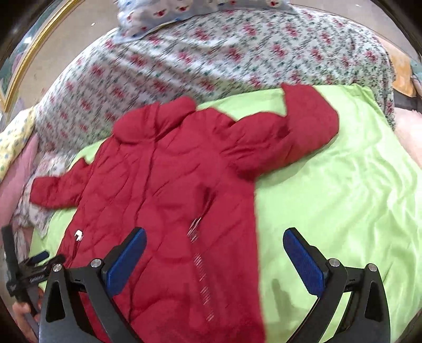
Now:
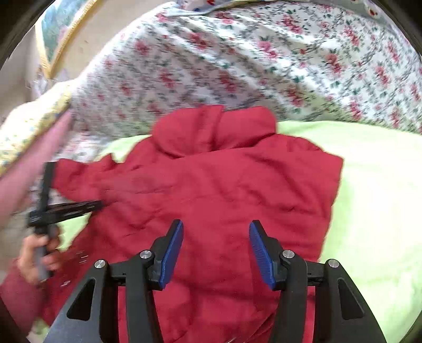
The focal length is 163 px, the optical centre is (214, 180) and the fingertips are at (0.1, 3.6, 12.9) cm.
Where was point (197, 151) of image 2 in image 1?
[147, 135]
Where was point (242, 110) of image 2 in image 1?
[172, 101]
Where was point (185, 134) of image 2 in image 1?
[137, 126]
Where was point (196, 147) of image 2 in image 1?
[145, 133]
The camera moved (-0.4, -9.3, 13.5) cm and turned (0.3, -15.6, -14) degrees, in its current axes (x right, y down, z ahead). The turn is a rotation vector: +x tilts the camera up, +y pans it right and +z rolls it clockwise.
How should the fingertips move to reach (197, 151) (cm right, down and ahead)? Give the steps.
In image 1: (147, 135)
Lens distortion: too large to triangulate
Estimated depth ≈ 29.6 cm
Right of the camera = (x - centre x) * depth / focal length = (197 - 214) * 29.6 / 163 = -3.1 cm
Down from the camera = (y - centre y) * depth / focal length = (151 - 180) * 29.6 / 163 = -5.3 cm
From the fingertips = (right, down, depth) - fingertips = (-3.1, -5.3, 29.6) - (0.1, 3.6, 12.9) = (-3.2, -8.9, 16.7) cm
Is that point where the fingertips would close? no
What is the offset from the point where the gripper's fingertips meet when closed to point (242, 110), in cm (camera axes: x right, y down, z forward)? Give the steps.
In image 1: (172, 101)
Lens distortion: too large to triangulate
Estimated depth ≈ 27.5 cm
Right of the camera ≈ 5.2 cm
Down from the camera ≈ -12.8 cm
From the fingertips = (right, down, depth) - fingertips = (5.2, -12.8, 27.5) - (0.1, 3.6, 12.9) = (5.1, -16.4, 14.6) cm
Is that point where the fingertips would close? no
